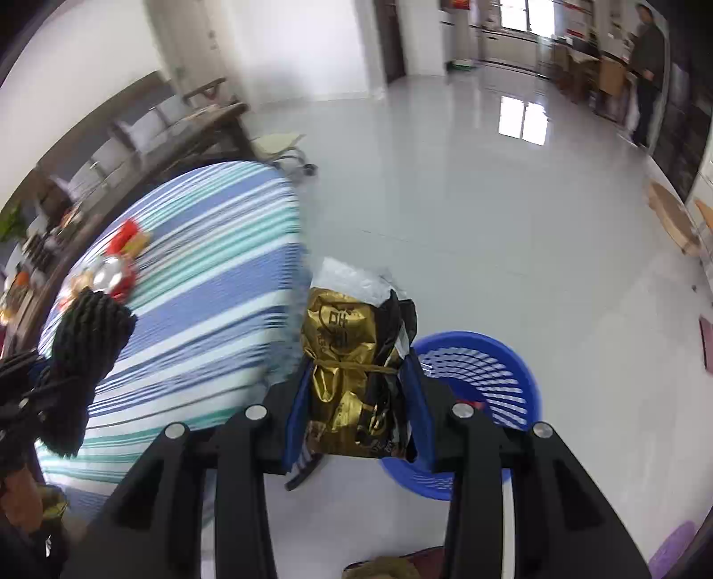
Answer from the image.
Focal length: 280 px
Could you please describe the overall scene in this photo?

A black gripper holds a crinkled gold-and-black packet above a blue basket on a glossy, pale floor. To the left is a table with a striped blue, green and white cloth and assorted items on it. In the background, a person in dark clothes stands near a dining table in a bright, open room.

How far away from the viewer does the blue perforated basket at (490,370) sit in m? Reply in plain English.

The depth of the blue perforated basket at (490,370) is 0.433 meters.

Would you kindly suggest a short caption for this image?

Gripper holding a shiny packet indoors

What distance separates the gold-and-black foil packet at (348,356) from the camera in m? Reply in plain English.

Relative to the camera, the gold-and-black foil packet at (348,356) sits at a depth of 0.100 meters.

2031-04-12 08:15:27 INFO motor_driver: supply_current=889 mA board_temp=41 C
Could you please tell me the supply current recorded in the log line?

889 mA

